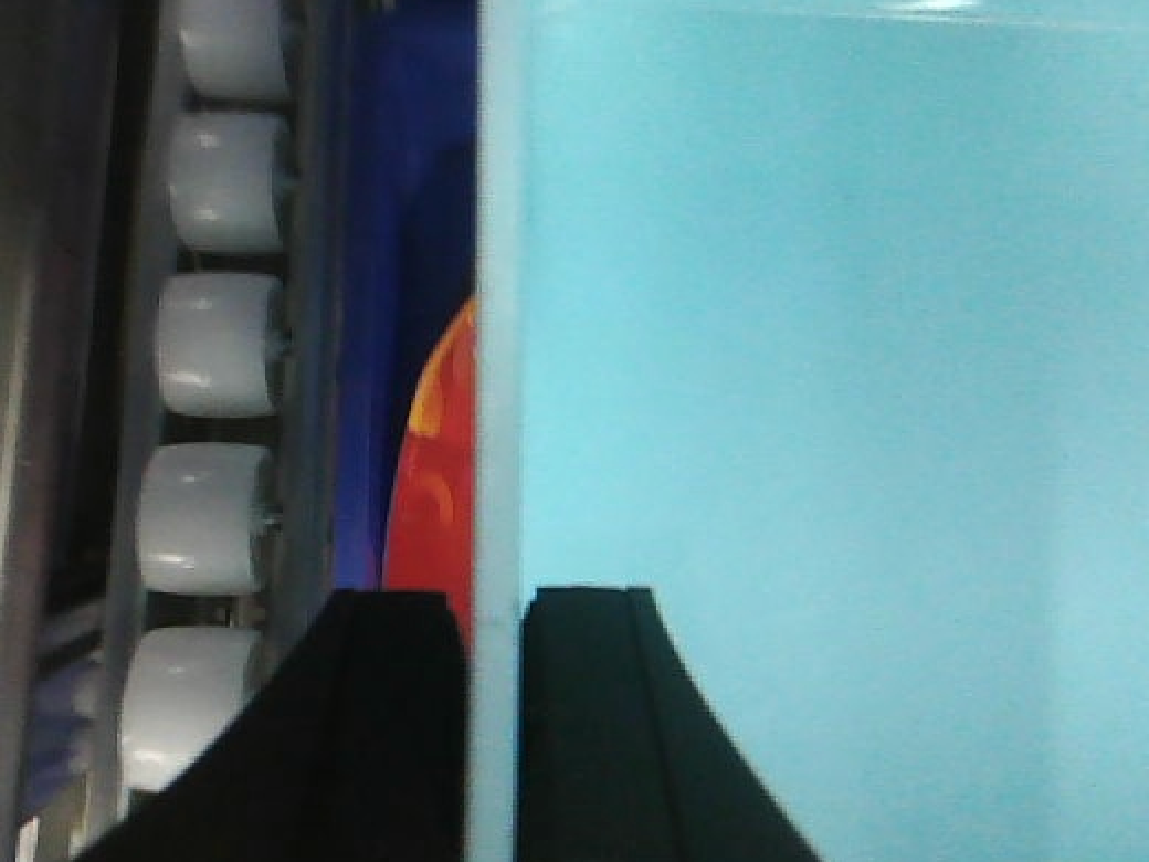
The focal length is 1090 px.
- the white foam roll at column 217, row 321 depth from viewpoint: 24.1 cm
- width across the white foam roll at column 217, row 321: 2.7 cm
